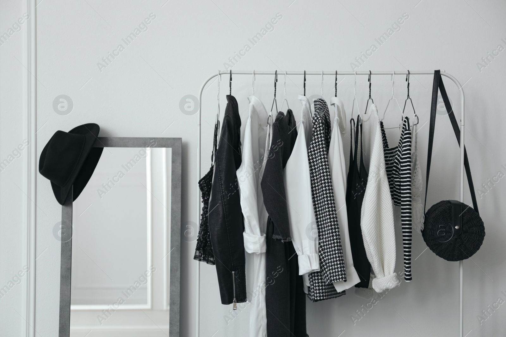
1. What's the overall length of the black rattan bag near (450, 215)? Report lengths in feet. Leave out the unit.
2.0
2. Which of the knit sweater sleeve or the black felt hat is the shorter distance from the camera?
knit sweater sleeve
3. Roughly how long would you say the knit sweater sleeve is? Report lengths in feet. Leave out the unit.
1.8
